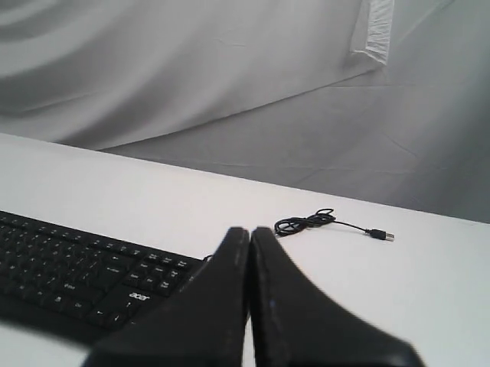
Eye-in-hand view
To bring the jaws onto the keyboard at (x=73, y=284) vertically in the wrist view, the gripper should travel 17.9 centimeters down.
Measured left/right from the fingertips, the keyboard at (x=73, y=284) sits 17.7 centimeters left.
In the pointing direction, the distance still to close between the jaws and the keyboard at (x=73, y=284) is 23.2 centimeters.
